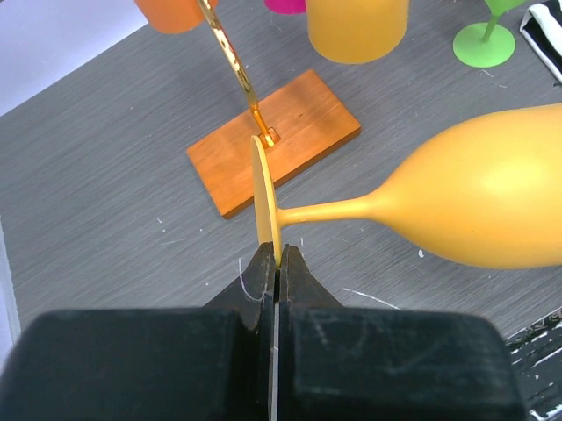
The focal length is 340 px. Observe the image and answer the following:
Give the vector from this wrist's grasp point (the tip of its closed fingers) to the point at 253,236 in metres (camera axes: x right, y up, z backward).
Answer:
(-0.033, -0.014, -0.292)

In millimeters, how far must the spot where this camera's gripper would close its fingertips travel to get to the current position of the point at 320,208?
28

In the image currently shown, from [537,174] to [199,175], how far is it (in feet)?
1.301

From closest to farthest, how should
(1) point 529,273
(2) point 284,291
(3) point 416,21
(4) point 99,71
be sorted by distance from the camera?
1. (2) point 284,291
2. (1) point 529,273
3. (3) point 416,21
4. (4) point 99,71

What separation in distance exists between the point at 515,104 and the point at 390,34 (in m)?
0.257

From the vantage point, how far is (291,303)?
0.273 feet

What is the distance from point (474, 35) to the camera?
1.512 feet

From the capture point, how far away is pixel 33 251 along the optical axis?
20.24 inches

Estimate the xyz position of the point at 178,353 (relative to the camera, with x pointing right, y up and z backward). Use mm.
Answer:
(-10, -13, -32)

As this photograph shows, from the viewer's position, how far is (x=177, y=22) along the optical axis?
1.042 ft

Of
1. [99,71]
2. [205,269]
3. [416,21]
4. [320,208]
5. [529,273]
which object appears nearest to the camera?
[320,208]

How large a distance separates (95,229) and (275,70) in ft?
1.172

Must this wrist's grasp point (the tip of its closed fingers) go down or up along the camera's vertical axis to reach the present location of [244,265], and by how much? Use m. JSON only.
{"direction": "down", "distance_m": 0.050}

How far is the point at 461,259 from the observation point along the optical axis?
15.9 cm

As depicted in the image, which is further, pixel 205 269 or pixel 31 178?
pixel 31 178

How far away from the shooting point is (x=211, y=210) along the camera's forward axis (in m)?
0.468

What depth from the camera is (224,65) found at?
54.7cm

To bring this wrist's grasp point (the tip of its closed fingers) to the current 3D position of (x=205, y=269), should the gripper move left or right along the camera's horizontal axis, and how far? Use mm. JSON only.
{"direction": "left", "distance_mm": 94}

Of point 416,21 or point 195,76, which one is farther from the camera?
point 195,76

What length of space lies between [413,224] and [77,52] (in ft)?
2.305

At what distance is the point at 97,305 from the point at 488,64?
0.609 meters

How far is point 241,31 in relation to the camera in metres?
0.563

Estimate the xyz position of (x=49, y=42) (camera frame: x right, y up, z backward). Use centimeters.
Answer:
(-40.2, 29.5, -59.0)

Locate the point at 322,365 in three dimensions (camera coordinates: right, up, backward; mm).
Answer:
(4, -14, -32)

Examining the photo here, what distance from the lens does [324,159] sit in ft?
1.492

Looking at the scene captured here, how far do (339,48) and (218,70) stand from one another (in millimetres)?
324

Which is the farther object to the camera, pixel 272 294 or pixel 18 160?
pixel 18 160
